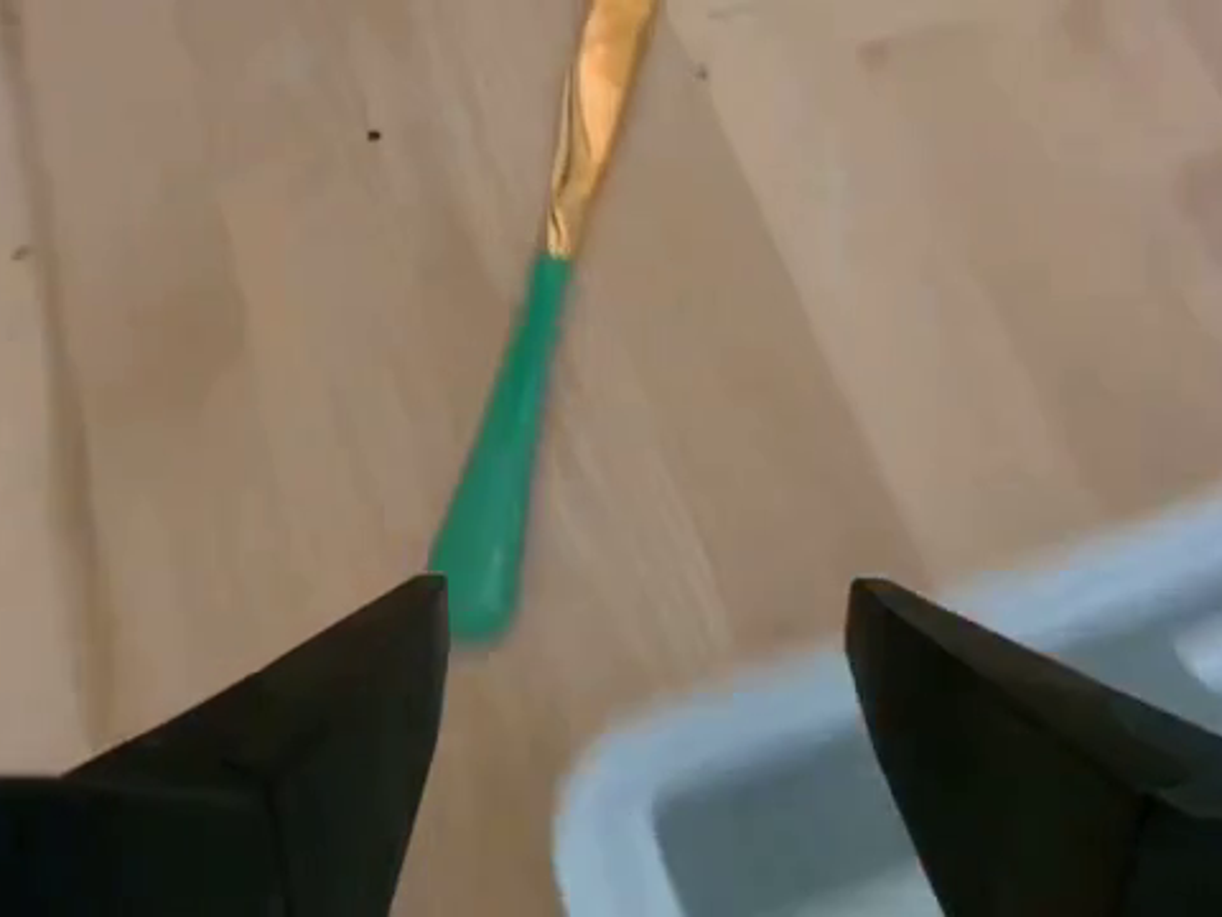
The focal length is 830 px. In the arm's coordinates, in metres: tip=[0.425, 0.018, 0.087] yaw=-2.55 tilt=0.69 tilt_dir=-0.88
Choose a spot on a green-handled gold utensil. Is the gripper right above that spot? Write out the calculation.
Green-handled gold utensil: pixel (533, 357)
Where the gripper would land: (650, 663)
Gap right in the image ≈ -0.028 m
Gap up in the image ≈ 0.075 m
Image right, in the arm's axes = (cos(yaw), sin(yaw)) = (cos(-2.55), sin(-2.55)) = (-0.830, -0.558)
Image up, in the arm's axes = (-sin(yaw), cos(yaw)) = (0.558, -0.830)
Move = gap right × image right + gap up × image up = -0.028 × (-0.830, -0.558) + 0.075 × (0.558, -0.830) = (0.065, -0.047) m
New position = tip + move = (0.425, 0.018) + (0.065, -0.047) = (0.490, -0.029) m
Distance to move = √(0.065² + (-0.047)²) = 0.080 m
Lined up (within 0.02 m)? 0.080 ≥ 0.02, so no
